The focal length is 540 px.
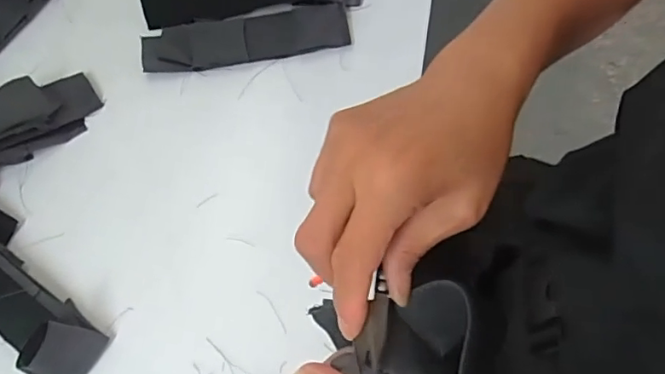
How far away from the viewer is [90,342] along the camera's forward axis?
0.394 metres

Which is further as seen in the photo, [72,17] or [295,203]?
[72,17]

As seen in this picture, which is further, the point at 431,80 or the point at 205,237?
the point at 205,237

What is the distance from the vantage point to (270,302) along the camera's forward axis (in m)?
0.427

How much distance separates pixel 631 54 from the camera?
0.439 meters

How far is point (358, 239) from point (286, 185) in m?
0.245

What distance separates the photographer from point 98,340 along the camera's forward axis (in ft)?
1.306

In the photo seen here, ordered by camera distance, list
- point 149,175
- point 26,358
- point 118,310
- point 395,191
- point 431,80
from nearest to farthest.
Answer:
point 395,191, point 431,80, point 26,358, point 118,310, point 149,175

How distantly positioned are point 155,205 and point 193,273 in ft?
0.235

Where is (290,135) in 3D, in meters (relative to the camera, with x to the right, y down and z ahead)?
(-0.038, -0.046, 0.478)

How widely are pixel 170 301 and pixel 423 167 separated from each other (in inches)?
11.19

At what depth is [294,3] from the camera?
1.646 ft

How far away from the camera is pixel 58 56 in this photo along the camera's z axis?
0.497 meters

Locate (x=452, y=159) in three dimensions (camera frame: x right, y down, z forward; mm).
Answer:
(47, -11, 219)

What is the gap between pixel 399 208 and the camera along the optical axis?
0.718 feet

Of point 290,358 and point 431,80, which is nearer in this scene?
point 431,80

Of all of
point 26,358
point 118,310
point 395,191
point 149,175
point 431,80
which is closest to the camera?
point 395,191

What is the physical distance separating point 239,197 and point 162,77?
142 millimetres

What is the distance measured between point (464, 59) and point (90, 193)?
0.346m

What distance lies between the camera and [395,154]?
0.707ft

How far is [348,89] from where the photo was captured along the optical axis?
0.494 metres

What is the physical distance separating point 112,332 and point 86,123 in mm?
196

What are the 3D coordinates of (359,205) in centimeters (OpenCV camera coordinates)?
(1.0, 0.7, 22.1)
